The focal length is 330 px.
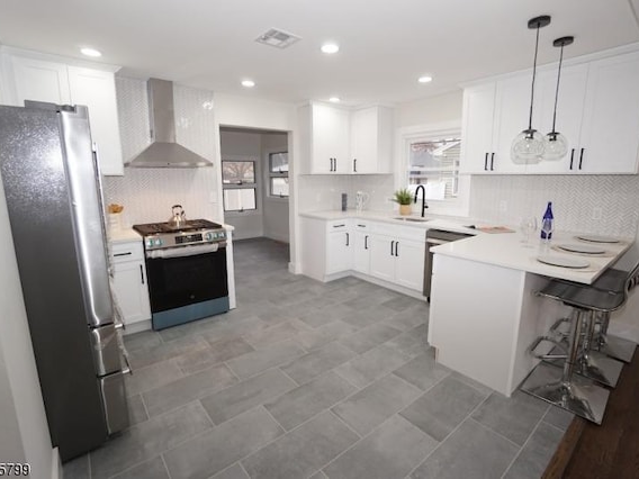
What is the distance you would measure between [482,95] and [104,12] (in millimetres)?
3265

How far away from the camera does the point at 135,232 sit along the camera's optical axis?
3.41m

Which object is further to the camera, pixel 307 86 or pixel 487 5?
pixel 307 86

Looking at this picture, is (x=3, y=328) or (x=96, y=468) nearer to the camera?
(x=3, y=328)

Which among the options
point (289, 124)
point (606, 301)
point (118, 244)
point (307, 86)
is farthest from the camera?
point (289, 124)

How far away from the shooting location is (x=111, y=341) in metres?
1.92

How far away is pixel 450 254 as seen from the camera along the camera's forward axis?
2.43m

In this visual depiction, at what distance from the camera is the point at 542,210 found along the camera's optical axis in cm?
338

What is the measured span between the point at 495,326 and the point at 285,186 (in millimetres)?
5842

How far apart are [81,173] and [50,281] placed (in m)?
0.55

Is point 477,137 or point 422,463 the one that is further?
point 477,137

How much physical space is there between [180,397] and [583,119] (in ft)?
12.7

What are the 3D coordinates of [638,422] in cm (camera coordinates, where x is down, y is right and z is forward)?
(117, 203, 206)

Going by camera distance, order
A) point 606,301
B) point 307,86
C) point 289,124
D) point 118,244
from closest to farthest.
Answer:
1. point 606,301
2. point 118,244
3. point 307,86
4. point 289,124

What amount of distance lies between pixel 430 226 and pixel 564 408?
2.07 m

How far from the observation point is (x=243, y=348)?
3.00 meters

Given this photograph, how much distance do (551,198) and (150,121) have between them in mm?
4275

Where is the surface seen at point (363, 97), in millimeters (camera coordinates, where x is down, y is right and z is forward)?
(-1828, 576, 4269)

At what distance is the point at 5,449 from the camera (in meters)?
1.15

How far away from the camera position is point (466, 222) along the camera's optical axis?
3973 mm

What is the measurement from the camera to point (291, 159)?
16.4 feet

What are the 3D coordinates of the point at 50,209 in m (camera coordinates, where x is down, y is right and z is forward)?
(-0.14, -1.29, 1.64)

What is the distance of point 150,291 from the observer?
10.8ft
